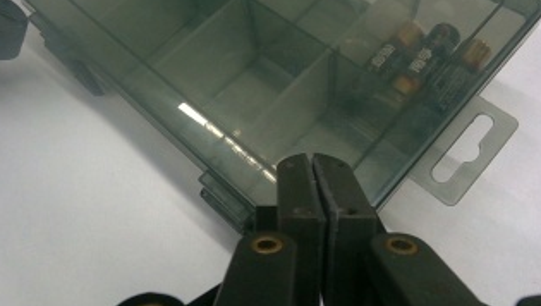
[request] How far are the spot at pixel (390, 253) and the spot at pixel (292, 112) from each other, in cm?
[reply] 9.1 centimetres
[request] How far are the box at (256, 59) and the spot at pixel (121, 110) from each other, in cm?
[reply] 7.5 centimetres
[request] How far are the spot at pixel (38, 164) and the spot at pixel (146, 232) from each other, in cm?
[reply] 7.2 centimetres
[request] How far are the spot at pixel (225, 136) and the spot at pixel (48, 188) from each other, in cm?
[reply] 10.5 centimetres
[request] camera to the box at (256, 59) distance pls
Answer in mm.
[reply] 195 millimetres
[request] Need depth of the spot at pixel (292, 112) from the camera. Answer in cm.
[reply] 15.1 centimetres
